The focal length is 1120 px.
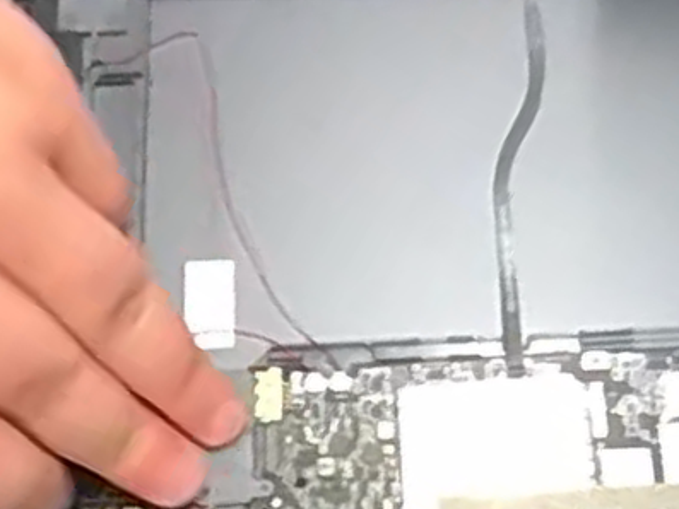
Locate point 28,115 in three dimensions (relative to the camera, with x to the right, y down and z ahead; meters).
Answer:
(-0.049, -0.022, 0.188)

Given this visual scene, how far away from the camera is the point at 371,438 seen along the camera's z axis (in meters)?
0.234

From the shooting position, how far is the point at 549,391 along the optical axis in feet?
0.773

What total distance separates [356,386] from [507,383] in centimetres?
3.2

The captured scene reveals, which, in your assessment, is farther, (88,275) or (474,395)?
(474,395)

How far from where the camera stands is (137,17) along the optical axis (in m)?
0.283

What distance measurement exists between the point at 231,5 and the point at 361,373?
9.9cm

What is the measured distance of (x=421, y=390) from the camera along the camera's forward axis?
23.6cm

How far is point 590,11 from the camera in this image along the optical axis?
27.8 centimetres

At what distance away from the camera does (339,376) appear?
0.786ft

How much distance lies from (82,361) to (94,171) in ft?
0.108

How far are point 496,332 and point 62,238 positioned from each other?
96 mm

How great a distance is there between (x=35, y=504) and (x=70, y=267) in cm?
4.5

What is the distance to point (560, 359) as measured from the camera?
23.9 centimetres

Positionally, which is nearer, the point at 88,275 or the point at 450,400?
the point at 88,275

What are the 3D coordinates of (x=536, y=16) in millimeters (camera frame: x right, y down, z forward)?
(49, -59, 278)

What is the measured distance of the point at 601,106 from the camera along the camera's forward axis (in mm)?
271

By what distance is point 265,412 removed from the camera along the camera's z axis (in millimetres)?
238

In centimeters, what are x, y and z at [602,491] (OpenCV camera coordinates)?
(5.4, 4.9, 22.5)

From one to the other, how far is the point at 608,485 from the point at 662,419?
0.75 inches
